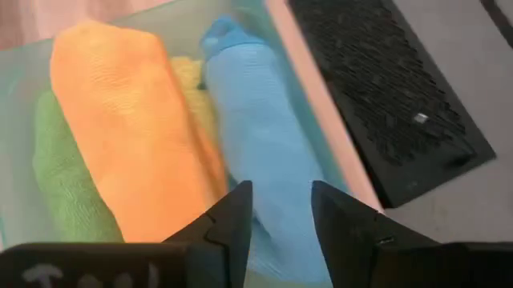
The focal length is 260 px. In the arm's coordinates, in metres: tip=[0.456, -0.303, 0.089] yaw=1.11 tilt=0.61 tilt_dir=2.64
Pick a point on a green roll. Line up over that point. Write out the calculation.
Green roll: at (60, 180)
Spot straight below the gripper: (273, 194)
Offset right in the picture ≈ -0.129 m
Offset up in the picture ≈ 0.008 m
Picture right, in the arm's axes = (cos(yaw), sin(yaw)) = (cos(1.11), sin(1.11)) = (0.445, 0.896)
Picture up, in the arm's axes = (-sin(yaw), cos(yaw)) = (-0.896, 0.445)
Move = offset right * picture right + offset up * picture up = -0.129 * (0.445, 0.896) + 0.008 * (-0.896, 0.445) = (-0.065, -0.112) m
New position = tip + move = (0.456, -0.303) + (-0.065, -0.112) = (0.391, -0.415) m
Length of the move = sqrt((-0.065)^2 + (-0.112)^2) = 0.129 m
Lined up before the move (within 0.02 m)? 0.129 >= 0.02, so no
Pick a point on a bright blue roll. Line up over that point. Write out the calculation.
Bright blue roll: at (260, 136)
Spot straight below the gripper: (273, 194)
Offset right in the picture ≈ -0.007 m
Offset up in the picture ≈ 0.034 m
Picture right, in the arm's axes = (cos(yaw), sin(yaw)) = (cos(1.11), sin(1.11)) = (0.445, 0.896)
Picture up, in the arm's axes = (-sin(yaw), cos(yaw)) = (-0.896, 0.445)
Move = offset right * picture right + offset up * picture up = -0.007 * (0.445, 0.896) + 0.034 * (-0.896, 0.445) = (-0.034, 0.009) m
New position = tip + move = (0.456, -0.303) + (-0.034, 0.009) = (0.422, -0.294) m
Length of the move = sqrt((-0.034)^2 + 0.009^2) = 0.035 m
Lined up before the move (within 0.02 m)? 0.035 >= 0.02, so no
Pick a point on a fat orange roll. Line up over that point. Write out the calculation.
Fat orange roll: at (129, 120)
Spot straight below the gripper: (273, 194)
Offset right in the picture ≈ -0.082 m
Offset up in the picture ≈ 0.041 m
Picture right, in the arm's axes = (cos(yaw), sin(yaw)) = (cos(1.11), sin(1.11)) = (0.445, 0.896)
Picture up, in the arm's axes = (-sin(yaw), cos(yaw)) = (-0.896, 0.445)
Move = offset right * picture right + offset up * picture up = -0.082 * (0.445, 0.896) + 0.041 * (-0.896, 0.445) = (-0.073, -0.055) m
New position = tip + move = (0.456, -0.303) + (-0.073, -0.055) = (0.383, -0.358) m
Length of the move = sqrt((-0.073)^2 + (-0.055)^2) = 0.091 m
Lined up before the move (within 0.02 m)? 0.091 >= 0.02, so no
